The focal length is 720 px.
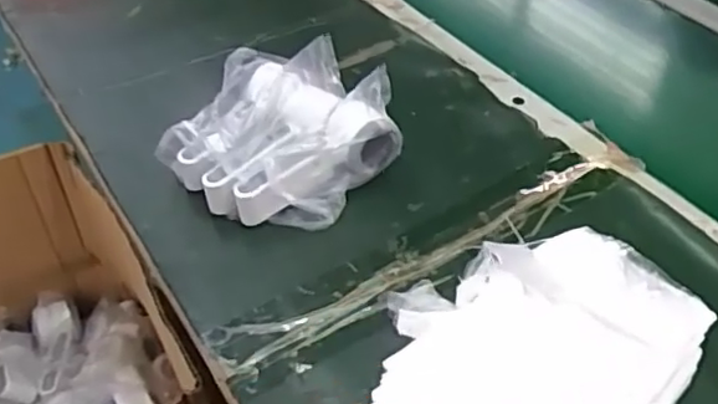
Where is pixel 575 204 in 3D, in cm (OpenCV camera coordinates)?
(19.8, 0.2, 64.9)

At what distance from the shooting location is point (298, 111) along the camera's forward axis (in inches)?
27.27

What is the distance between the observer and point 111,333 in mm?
962

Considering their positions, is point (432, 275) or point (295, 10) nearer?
point (432, 275)

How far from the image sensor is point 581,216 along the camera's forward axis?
640mm

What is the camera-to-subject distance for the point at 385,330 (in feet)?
1.842

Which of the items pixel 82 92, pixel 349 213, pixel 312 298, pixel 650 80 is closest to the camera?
pixel 312 298

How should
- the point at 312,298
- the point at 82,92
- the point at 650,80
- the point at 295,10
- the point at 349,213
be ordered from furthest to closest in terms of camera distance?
the point at 650,80, the point at 295,10, the point at 82,92, the point at 349,213, the point at 312,298

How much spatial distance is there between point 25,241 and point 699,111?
2211 millimetres

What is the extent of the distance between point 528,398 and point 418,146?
1.064 feet

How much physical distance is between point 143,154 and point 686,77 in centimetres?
224.6

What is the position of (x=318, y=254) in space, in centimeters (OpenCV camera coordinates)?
(-3.5, 4.5, 63.5)

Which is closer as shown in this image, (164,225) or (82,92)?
(164,225)

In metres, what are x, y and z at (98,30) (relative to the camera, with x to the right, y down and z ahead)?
(-0.319, -0.211, 0.904)

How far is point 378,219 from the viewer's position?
2.142 ft

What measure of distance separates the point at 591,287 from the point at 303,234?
259 millimetres

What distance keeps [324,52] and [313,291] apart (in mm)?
248

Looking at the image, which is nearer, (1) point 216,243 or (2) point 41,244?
(1) point 216,243

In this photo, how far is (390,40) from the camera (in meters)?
0.876

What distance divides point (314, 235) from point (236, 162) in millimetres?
96

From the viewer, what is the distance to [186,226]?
67.0 cm

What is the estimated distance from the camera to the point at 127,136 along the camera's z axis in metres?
0.740

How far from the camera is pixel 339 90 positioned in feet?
2.324
